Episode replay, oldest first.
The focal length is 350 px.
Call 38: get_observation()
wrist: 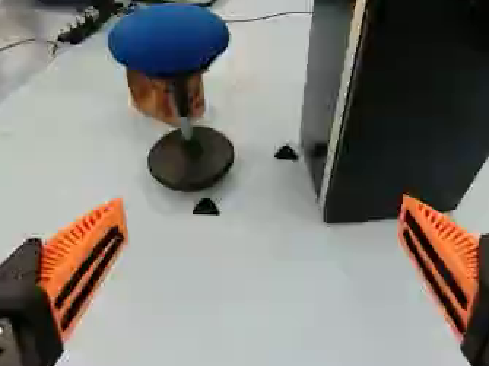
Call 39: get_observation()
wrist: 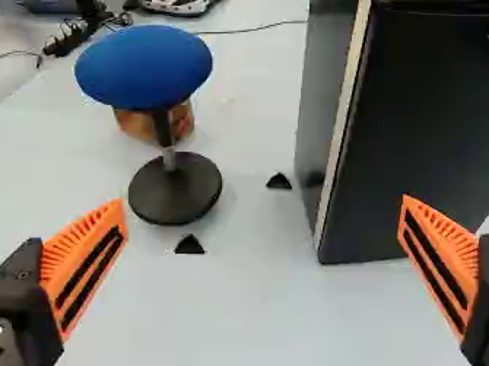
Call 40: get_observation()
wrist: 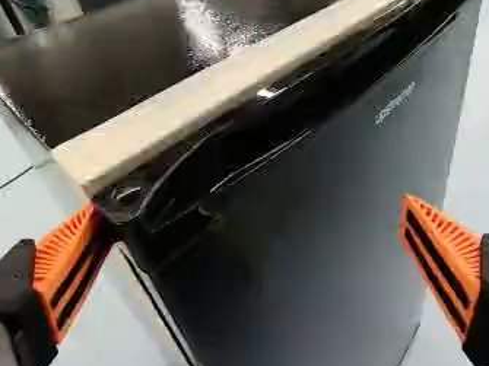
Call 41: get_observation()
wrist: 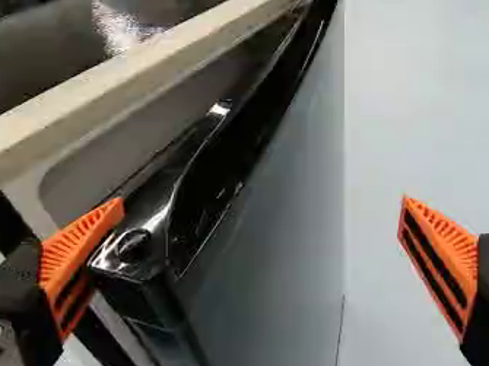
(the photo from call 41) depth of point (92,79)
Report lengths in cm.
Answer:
24.9
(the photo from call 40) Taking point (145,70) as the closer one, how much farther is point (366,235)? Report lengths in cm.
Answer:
10.8
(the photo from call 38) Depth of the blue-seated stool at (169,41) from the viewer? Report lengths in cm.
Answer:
90.1
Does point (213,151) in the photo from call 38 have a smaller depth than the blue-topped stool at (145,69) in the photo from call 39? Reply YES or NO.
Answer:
NO
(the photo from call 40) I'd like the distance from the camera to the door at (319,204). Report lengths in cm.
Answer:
25.6
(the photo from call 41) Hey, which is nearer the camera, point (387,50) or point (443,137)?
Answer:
point (443,137)
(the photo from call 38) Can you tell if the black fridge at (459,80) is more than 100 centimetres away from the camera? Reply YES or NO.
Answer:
NO
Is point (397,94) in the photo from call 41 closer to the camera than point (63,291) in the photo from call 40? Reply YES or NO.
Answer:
NO
